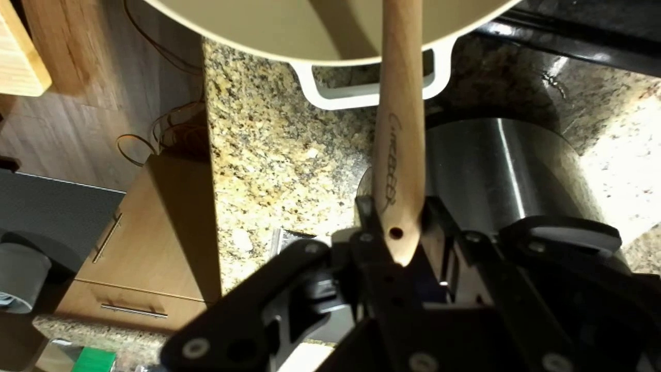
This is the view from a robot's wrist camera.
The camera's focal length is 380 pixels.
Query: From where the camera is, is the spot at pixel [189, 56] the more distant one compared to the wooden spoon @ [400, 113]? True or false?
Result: True.
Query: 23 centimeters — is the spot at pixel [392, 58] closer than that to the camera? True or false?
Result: True.
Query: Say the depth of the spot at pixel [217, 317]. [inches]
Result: Its depth is about 3.5 inches.
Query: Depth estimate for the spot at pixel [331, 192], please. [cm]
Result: It's 53.6 centimeters away.
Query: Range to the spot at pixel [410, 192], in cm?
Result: 16.3 centimeters.
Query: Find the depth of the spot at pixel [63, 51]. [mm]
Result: It's about 1432 millimeters away.
